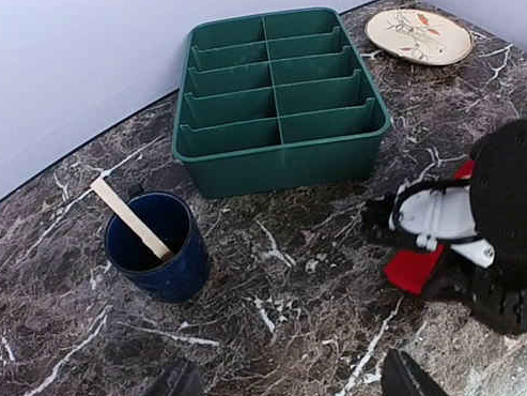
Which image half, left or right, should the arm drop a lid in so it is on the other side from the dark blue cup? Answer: Right
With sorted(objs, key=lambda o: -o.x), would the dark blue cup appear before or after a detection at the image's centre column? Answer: After
